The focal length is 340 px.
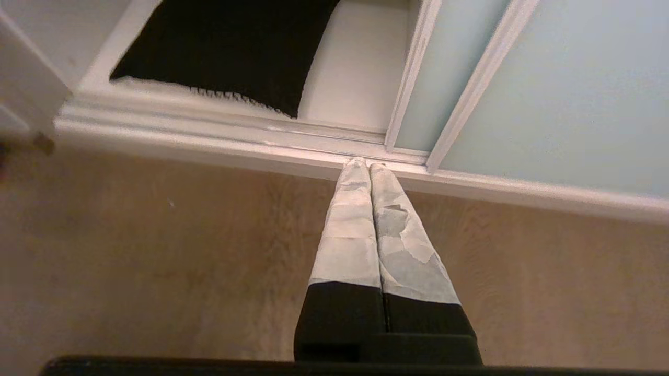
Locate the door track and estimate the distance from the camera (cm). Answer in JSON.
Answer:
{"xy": [208, 133], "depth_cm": 74.8}

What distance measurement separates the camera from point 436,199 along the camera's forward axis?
2.568 ft

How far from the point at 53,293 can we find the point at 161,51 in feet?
1.77

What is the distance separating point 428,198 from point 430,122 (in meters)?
0.21

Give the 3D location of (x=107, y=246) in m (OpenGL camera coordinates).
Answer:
(-0.483, -0.119, -0.696)

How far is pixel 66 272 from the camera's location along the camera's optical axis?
66.9 cm

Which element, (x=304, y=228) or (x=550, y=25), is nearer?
(x=550, y=25)

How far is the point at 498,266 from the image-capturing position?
72.5 centimetres

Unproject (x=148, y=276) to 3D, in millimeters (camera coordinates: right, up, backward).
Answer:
(-384, -176, -674)

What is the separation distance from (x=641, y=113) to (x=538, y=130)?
13.8 centimetres

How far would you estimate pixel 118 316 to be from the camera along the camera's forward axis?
2.095ft

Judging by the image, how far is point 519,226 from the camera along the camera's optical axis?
0.77 m

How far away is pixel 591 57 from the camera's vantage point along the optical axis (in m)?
0.44

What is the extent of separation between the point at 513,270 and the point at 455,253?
0.424ft

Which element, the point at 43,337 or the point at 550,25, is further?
the point at 43,337

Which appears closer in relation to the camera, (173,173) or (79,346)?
(79,346)

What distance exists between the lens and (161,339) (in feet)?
2.05

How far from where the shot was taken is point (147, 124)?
75.2 centimetres
